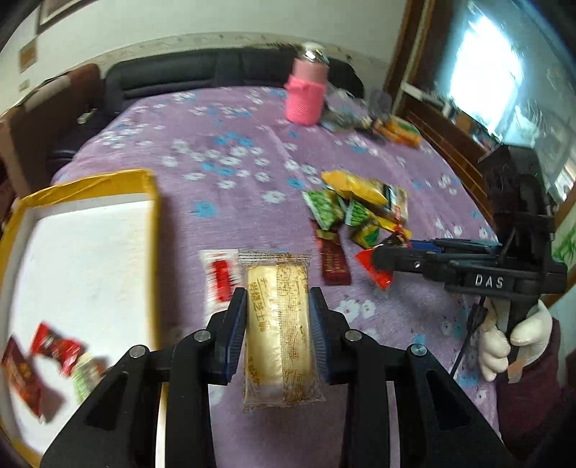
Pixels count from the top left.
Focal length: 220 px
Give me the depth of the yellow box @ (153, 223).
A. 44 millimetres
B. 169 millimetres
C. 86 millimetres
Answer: B
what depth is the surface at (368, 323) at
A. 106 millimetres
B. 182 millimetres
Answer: B
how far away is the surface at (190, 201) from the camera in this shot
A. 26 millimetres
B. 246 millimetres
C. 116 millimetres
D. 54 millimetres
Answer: B
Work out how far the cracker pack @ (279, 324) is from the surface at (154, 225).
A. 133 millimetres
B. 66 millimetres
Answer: A
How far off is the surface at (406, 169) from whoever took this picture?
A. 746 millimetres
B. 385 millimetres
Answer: B
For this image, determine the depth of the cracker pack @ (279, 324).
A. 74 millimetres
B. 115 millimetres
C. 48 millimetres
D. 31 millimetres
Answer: B
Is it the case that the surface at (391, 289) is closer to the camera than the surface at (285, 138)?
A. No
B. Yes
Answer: B
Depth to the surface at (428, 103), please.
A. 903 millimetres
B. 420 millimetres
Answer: A
